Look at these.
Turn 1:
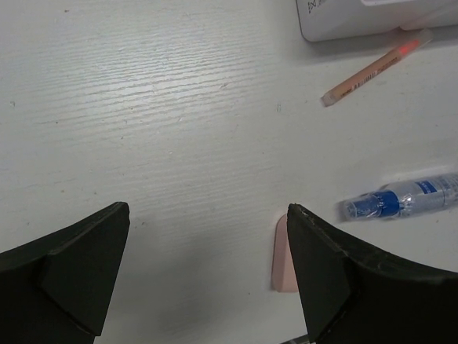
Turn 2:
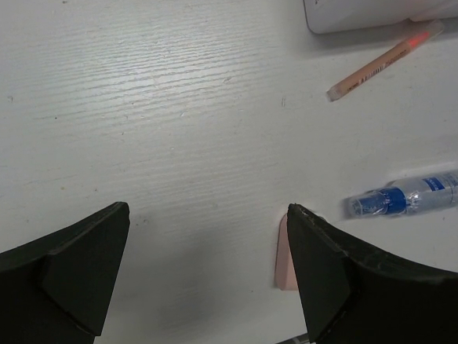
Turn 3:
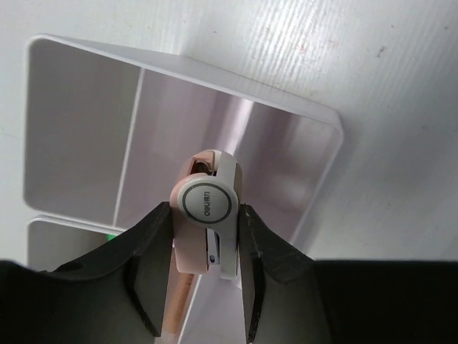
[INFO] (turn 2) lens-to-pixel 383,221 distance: 28.5 cm.
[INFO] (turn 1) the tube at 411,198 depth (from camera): 26.6 cm.
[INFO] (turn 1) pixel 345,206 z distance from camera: 27.1 cm.
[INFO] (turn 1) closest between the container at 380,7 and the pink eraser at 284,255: The container.
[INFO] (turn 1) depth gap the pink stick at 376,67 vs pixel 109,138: 4.8 cm.
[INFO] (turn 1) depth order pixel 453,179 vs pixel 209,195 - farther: Pixel 453,179.
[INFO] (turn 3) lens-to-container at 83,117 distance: 18.0 cm.
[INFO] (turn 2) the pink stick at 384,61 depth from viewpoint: 26.4 cm.
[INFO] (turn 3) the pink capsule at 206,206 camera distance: 12.9 cm.
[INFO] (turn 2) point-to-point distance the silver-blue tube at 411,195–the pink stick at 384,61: 11.5 cm.
